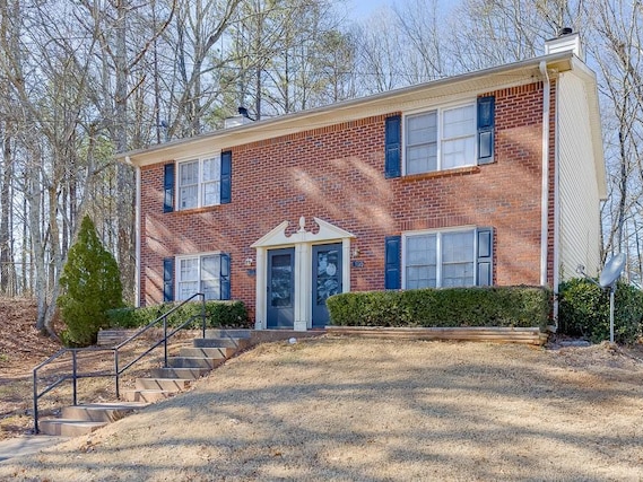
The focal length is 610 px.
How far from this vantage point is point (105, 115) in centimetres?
1749

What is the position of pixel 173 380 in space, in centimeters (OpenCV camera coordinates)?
(-221, 209, 909)

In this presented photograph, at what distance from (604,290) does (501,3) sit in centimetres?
1707

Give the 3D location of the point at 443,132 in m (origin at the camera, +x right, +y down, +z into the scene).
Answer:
(2.25, -2.00, 11.20)

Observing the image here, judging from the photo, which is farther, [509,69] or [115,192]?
[115,192]

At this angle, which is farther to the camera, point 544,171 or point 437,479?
point 544,171

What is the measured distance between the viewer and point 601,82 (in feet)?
72.7

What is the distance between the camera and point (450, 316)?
391 inches

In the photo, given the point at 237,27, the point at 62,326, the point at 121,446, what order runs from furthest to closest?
the point at 237,27
the point at 62,326
the point at 121,446

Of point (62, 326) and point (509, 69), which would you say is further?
point (62, 326)

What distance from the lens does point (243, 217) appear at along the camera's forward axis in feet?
44.7

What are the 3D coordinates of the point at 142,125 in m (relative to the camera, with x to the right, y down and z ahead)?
(-6.65, -4.29, 22.74)

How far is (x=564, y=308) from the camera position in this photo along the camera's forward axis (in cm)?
1002

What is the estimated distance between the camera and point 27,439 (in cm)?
790

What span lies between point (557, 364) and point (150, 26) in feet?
49.2

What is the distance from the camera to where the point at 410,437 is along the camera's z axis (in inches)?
225

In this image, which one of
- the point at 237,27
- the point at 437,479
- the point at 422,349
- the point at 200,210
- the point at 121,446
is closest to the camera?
the point at 437,479

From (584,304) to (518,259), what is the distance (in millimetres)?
1274

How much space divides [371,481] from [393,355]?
3.73m

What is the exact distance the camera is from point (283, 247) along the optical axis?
1304 cm

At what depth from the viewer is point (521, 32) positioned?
75.1 ft

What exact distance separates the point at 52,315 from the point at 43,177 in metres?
3.75

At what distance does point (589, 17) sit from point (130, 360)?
19.2m
